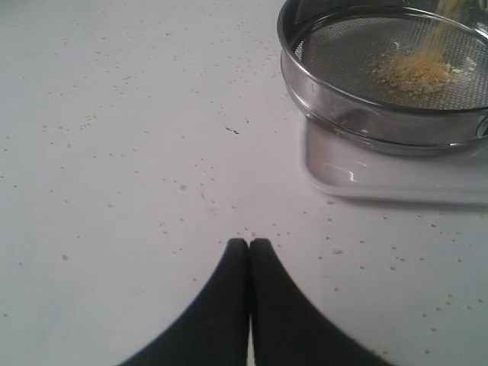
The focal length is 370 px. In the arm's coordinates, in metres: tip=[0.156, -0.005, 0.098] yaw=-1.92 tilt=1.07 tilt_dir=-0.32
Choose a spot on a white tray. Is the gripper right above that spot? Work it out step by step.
White tray: pixel (381, 182)
Where the gripper would land: (255, 360)
Offset right in the image: about 0.093 m
Offset up in the image: about 0.116 m
Image right, in the arm's axes = (cos(yaw), sin(yaw)) = (cos(-1.92), sin(-1.92)) = (-0.342, -0.940)
Image up, in the arm's axes = (-sin(yaw), cos(yaw)) = (0.940, -0.342)
Move = offset right * image right + offset up * image up = 0.093 * (-0.342, -0.940) + 0.116 * (0.940, -0.342) = (0.077, -0.127) m
Target = tip + move = (0.156, -0.005) + (0.077, -0.127) = (0.233, -0.132) m
Length of the move = sqrt(0.077^2 + (-0.127)^2) = 0.149 m
Lined up (within 0.02 m)? 0.149 >= 0.02, so no
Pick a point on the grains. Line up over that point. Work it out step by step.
Grains: pixel (415, 72)
Where the gripper would land: (255, 360)
Offset right in the image: about 0.131 m
Offset up in the image: about 0.201 m
Image right, in the arm's axes = (cos(yaw), sin(yaw)) = (cos(-1.92), sin(-1.92)) = (-0.342, -0.940)
Image up, in the arm's axes = (-sin(yaw), cos(yaw)) = (0.940, -0.342)
Move = offset right * image right + offset up * image up = 0.131 * (-0.342, -0.940) + 0.201 * (0.940, -0.342) = (0.144, -0.192) m
Target = tip + move = (0.156, -0.005) + (0.144, -0.192) = (0.300, -0.197) m
Length of the move = sqrt(0.144^2 + (-0.192)^2) = 0.240 m
Lined up to begin with (within 0.02 m)? 0.240 >= 0.02, so no
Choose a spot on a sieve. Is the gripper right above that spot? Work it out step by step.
Sieve: pixel (358, 114)
Where the gripper would land: (255, 360)
Offset right in the image: about 0.072 m
Offset up in the image: about 0.140 m
Image right, in the arm's axes = (cos(yaw), sin(yaw)) = (cos(-1.92), sin(-1.92)) = (-0.342, -0.940)
Image up, in the arm's axes = (-sin(yaw), cos(yaw)) = (0.940, -0.342)
Move = offset right * image right + offset up * image up = 0.072 * (-0.342, -0.940) + 0.140 * (0.940, -0.342) = (0.107, -0.116) m
Target = tip + move = (0.156, -0.005) + (0.107, -0.116) = (0.263, -0.121) m
Length of the move = sqrt(0.107^2 + (-0.116)^2) = 0.158 m
Lined up (within 0.02 m)? 0.158 >= 0.02, so no
